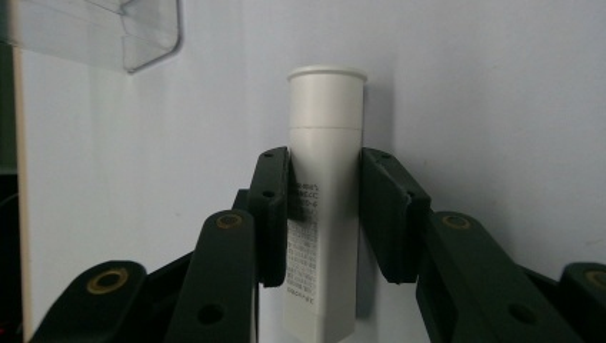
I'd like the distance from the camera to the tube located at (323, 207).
0.093 m
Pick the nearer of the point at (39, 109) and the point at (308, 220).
the point at (308, 220)
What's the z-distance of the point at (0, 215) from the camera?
1.271 m
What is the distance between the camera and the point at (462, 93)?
0.097 m
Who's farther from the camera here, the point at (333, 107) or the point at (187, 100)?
the point at (187, 100)
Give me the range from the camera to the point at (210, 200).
0.157 m
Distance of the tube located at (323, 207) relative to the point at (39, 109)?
0.308 m
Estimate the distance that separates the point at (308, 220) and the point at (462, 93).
0.063 m
